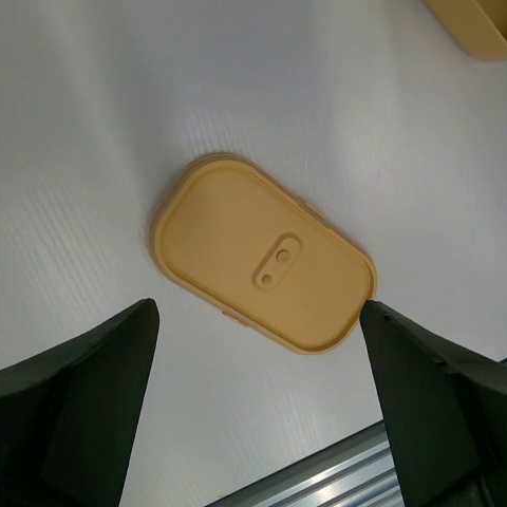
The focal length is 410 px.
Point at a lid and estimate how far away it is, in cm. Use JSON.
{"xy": [262, 254], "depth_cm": 30.4}
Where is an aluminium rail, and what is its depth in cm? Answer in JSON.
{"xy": [346, 474], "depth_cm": 40.0}
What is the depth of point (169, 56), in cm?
25.6
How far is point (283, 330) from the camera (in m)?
0.327
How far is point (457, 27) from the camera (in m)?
0.288
